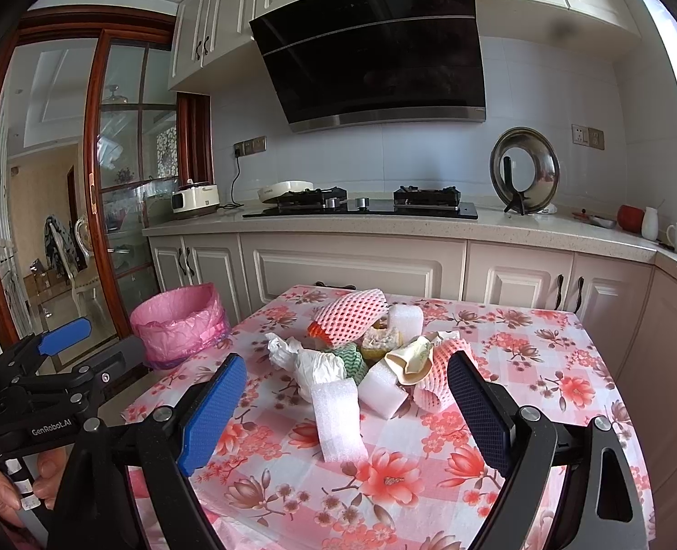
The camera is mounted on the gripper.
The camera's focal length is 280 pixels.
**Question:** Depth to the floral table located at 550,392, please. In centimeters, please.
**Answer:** 32.2 centimeters from the camera.

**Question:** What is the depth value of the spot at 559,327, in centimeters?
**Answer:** The camera is 48.4 centimeters from the spot at 559,327.

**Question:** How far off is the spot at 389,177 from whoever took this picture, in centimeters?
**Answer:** The camera is 122.1 centimeters from the spot at 389,177.

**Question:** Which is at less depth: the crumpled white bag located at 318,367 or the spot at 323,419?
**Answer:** Closer: the spot at 323,419

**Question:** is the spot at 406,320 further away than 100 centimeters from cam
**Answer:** No.

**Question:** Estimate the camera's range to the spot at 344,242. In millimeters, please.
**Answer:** Around 779 millimeters.

